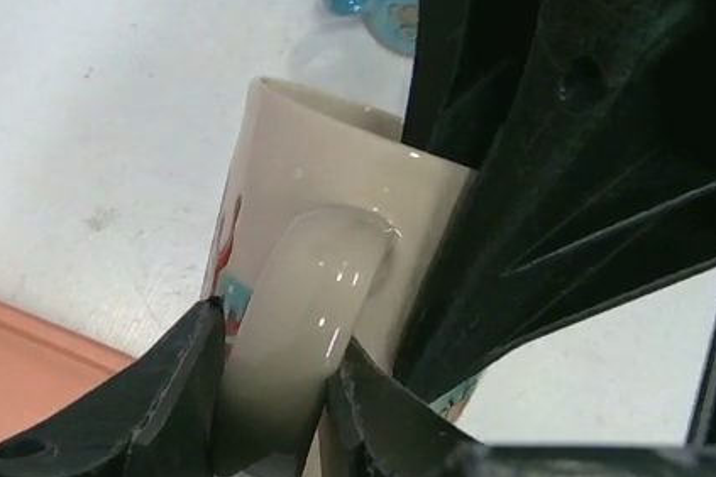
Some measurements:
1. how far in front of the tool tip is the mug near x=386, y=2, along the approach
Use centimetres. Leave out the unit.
33.7
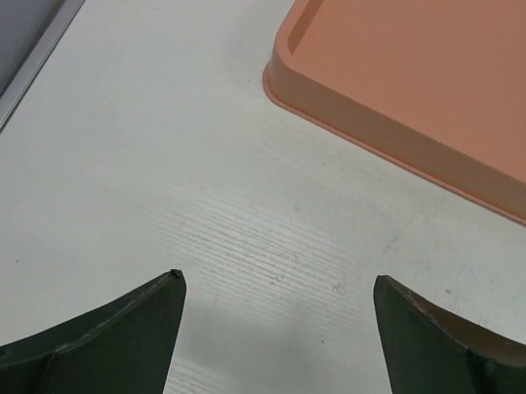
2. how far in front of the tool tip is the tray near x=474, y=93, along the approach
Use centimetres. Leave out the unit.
15.7
